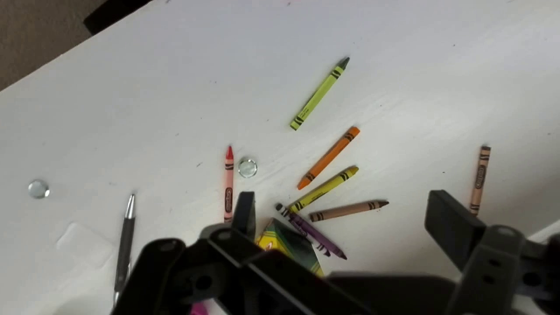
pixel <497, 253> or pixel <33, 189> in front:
Pixel <497, 253>
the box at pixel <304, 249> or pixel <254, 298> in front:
Pixel <254, 298>
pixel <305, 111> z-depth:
327 mm
